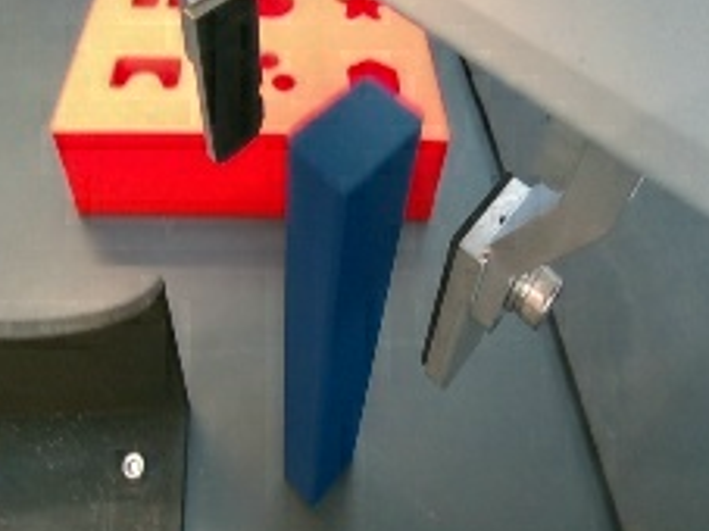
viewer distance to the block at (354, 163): 116 millimetres
